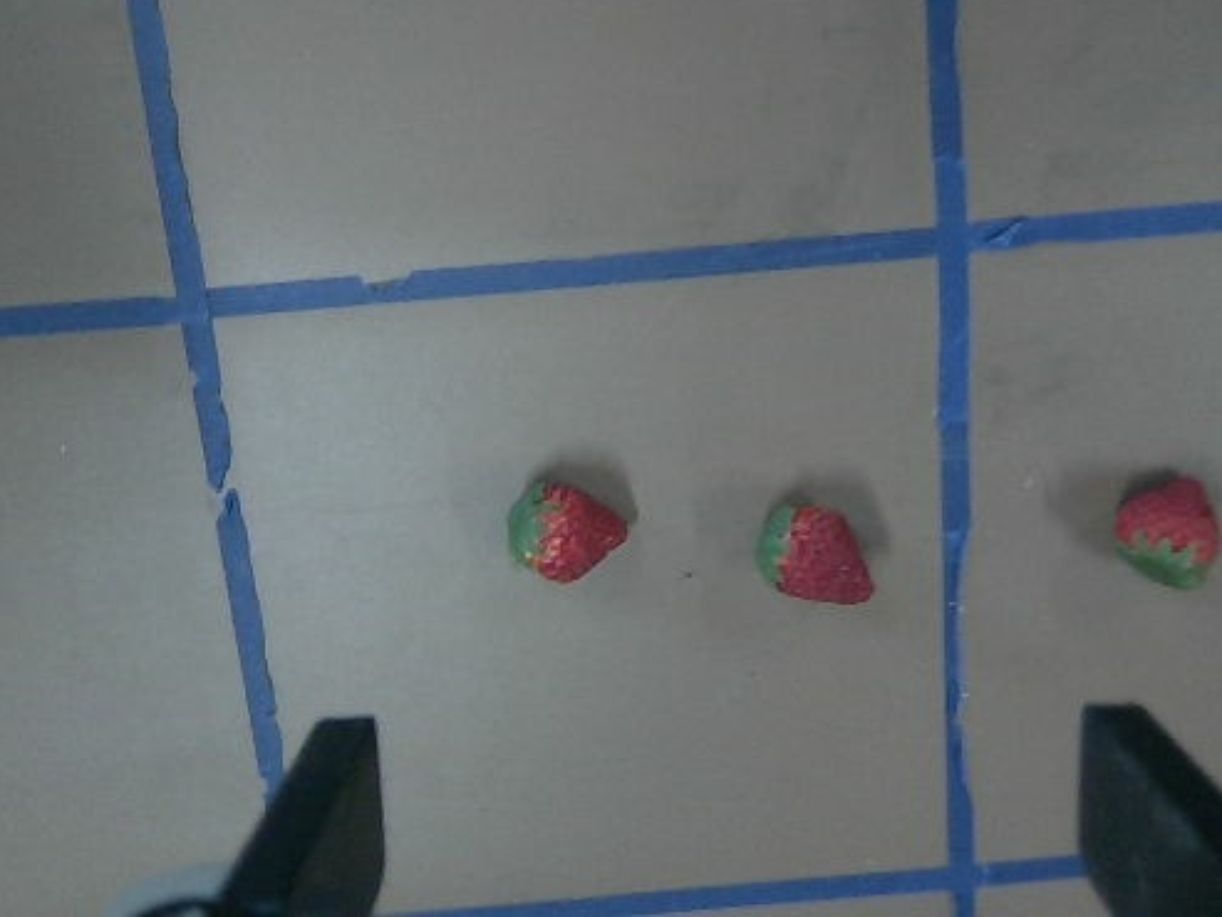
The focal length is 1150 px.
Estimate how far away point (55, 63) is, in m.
0.348
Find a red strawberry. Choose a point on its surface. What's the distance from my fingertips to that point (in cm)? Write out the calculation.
Where the fingertips would meet: at (722, 739), depth: about 16.0 cm
Red strawberry: at (1168, 534), depth: about 36.5 cm
Forward = object depth - fingertip depth = 36.5 - 16.0 = 20.5 cm
Right of the fingertips: about 15.7 cm
Down from the fingertips: about 0.8 cm
Distance = sqrt(forward^2 + right^2 + down^2) = sqrt(20.5^2 + 15.7^2 + 0.8^2) = 25.8 cm
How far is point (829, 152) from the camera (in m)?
0.361
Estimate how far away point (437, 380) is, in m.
0.374
